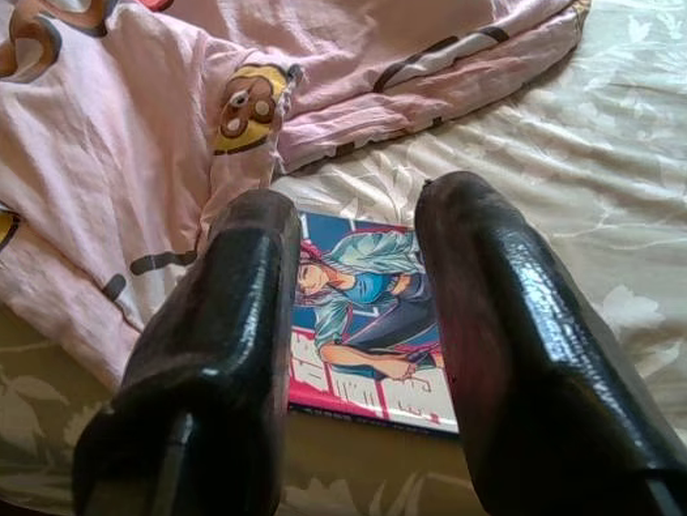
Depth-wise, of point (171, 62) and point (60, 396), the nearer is point (60, 396).
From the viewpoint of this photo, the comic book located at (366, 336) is 355 mm away.
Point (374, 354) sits 348 mm from the camera.
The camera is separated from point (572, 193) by 440 mm.
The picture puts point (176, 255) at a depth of 376 mm.
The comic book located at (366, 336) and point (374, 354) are 14 mm apart.
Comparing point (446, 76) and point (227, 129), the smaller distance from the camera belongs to point (227, 129).
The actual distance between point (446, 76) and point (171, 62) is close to 238 mm.
